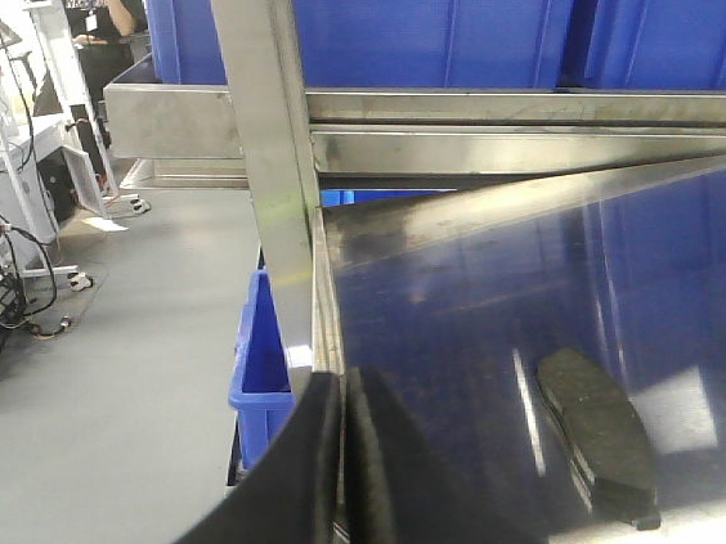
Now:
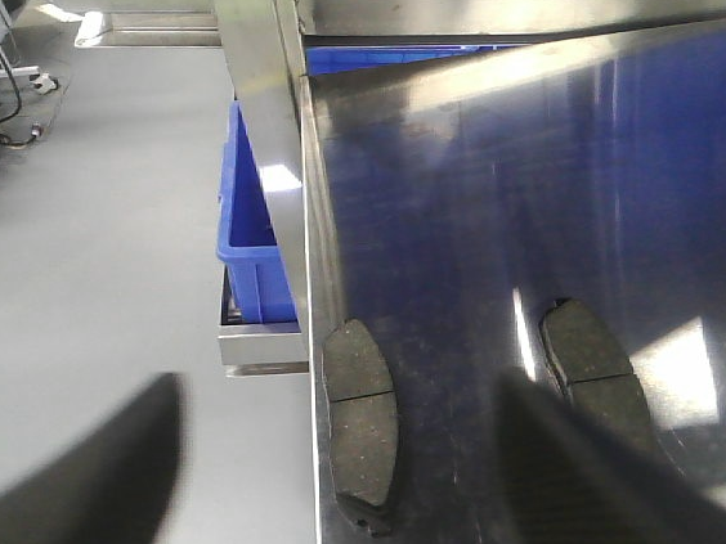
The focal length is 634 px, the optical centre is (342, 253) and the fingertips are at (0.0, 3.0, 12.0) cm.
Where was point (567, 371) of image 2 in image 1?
[561, 401]
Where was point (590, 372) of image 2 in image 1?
[584, 401]
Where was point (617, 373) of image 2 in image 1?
[611, 401]
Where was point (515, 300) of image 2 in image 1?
[512, 357]
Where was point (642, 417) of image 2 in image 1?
[639, 435]
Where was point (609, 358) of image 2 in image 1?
[602, 389]
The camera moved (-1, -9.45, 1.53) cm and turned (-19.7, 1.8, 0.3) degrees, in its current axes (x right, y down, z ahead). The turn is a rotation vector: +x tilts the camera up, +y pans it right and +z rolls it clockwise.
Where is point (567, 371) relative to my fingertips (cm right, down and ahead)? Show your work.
Match in image 1: (561, 401)
Lens distortion: small
Without the rotation = (561, 401) rotated by (19.7, -1.8, -0.3) degrees = (535, 179)
Disparity in y = 179 - 371 = -192 px
Pixels from centre = 179 - 253 = -74 px
Depth = (focal length * move down - pixels from centre * move ahead) / disparity = (634 * (-9.45) - (-74) * 1.53) / (-192) = (-5991.3 - (-113.22)) / (-192) = -5878.08 / (-192) = 30.6 cm
Right of the camera = (x - centre x) * depth / focal length = (567 - 342) * 30.6 / 634 = 10.9 cm
Down from the camera = (y - centre y) * depth / focal length = (371 - 253) * 30.6 / 634 = 5.7 cm
Offset = (right, down, depth) - fingertips = (10.9, 5.7, 30.6) - (0.0, 3.0, 12.0) = (10.9, 2.7, 18.6) cm
Would the fingertips close on that exact spot? no
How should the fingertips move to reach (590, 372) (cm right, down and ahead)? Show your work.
Match in image 1: (584, 401)
Lens distortion: small
Without the rotation = (584, 401) rotated by (19.7, -1.8, -0.3) degrees = (557, 178)
Disparity in y = 178 - 372 = -194 px
Pixels from centre = 178 - 253 = -75 px
Depth = (focal length * move down - pixels from centre * move ahead) / disparity = (634 * (-9.45) - (-75) * 1.53) / (-194) = (-5991.3 - (-114.75)) / (-194) = -5876.55 / (-194) = 30.3 cm
Right of the camera ~ 11.7 cm
Down from the camera ~ 5.7 cm
Offset = (right, down, depth) - fingertips = (11.7, 5.7, 30.3) - (0.0, 3.0, 12.0) = (11.7, 2.7, 18.3) cm
Would the fingertips close on that exact spot? no
